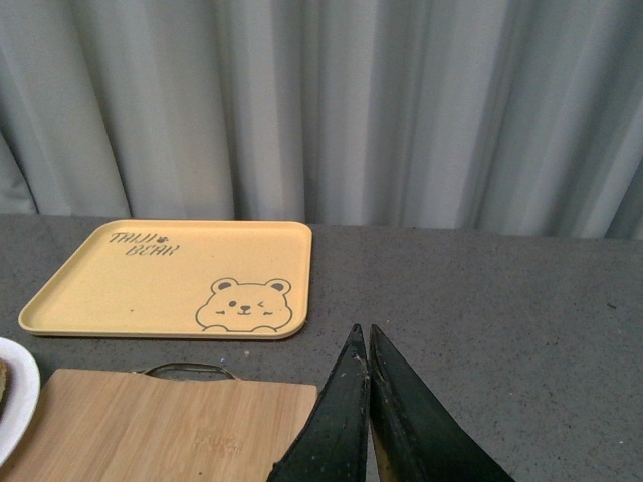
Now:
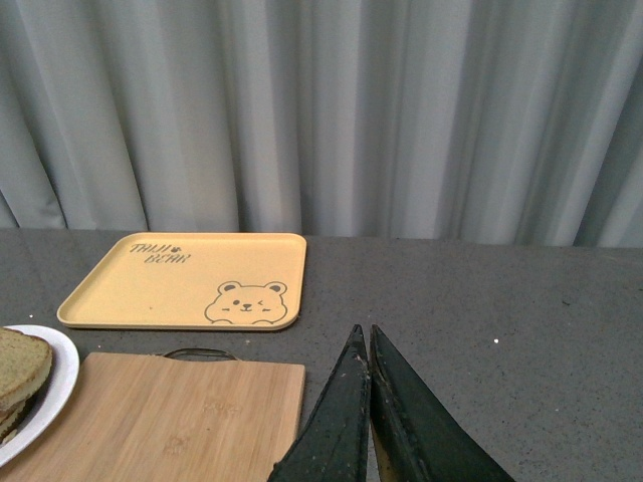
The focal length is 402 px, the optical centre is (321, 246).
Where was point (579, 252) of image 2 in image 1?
[617, 246]
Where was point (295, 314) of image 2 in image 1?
[302, 319]
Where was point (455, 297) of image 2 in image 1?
[485, 298]
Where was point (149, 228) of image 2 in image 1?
[132, 214]
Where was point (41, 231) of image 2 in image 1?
[8, 217]
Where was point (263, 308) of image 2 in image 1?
[264, 312]
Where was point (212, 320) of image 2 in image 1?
[204, 326]
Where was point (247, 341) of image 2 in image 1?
[246, 353]
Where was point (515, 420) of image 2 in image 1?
[574, 456]
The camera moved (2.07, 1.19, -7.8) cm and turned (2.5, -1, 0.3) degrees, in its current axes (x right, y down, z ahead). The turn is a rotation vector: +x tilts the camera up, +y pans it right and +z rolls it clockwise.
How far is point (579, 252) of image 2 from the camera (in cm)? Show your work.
In image 1: (617, 246)
Lens distortion: small
With the camera's turn undone = (617, 246) rotated by (-2.5, 1, -0.3) degrees = (628, 262)
Parallax in x = 628 − 579 = 49 px
Pixels from centre = 628 − 321 = 307 px
Depth = (focal length × move right − pixels from centre × move ahead) ÷ parallax = (402 × 2.07 − 307 × (-7.8)) ÷ 49 = (832.14 − (-2394.6)) ÷ 49 = 3226.74 ÷ 49 = 65.9 cm
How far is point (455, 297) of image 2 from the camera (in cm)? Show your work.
In image 1: (485, 298)
Lens distortion: small
With the camera's turn undone = (485, 298) rotated by (-2.5, 1, -0.3) degrees = (495, 316)
Parallax in x = 495 − 455 = 40 px
Pixels from centre = 495 − 321 = 174 px
Depth = (focal length × move right − pixels from centre × move ahead) ÷ parallax = (402 × 2.07 − 174 × (-7.8)) ÷ 40 = (832.14 − (-1357.2)) ÷ 40 = 2189.34 ÷ 40 = 54.7 cm
